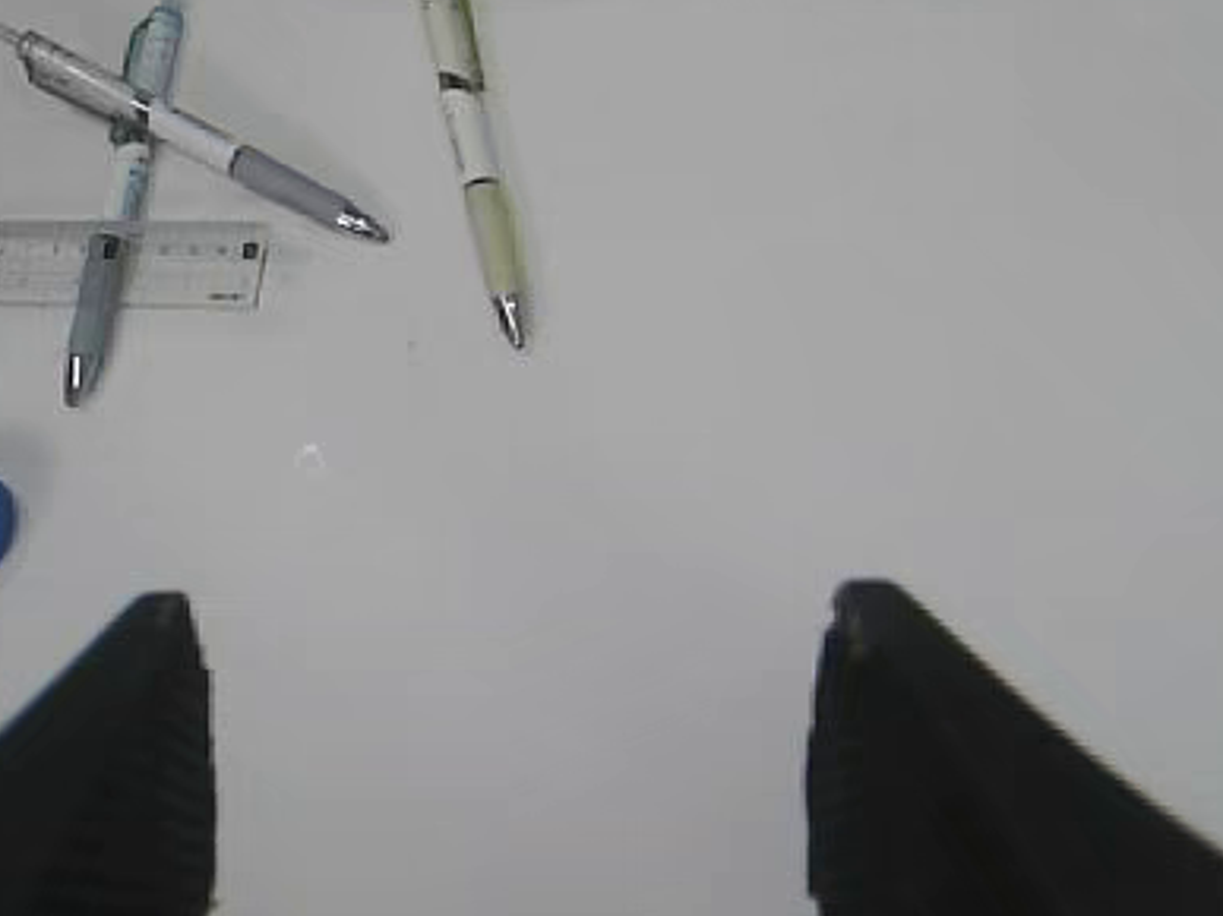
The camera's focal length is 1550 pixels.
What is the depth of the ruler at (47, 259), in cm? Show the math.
Physical size ≈ 2.8 cm
Edge pixels: (46, 303), (48, 221)
Apparent size = sqrt((48 - 46)^2 + (303 - 221)^2) = 82 px
Depth = focal length * physical size / apparent size = 1550 * 2.8 / 82 = 52.9 cm
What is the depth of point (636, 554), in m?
0.45
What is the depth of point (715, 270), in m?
0.47
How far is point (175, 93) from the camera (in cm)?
52.8
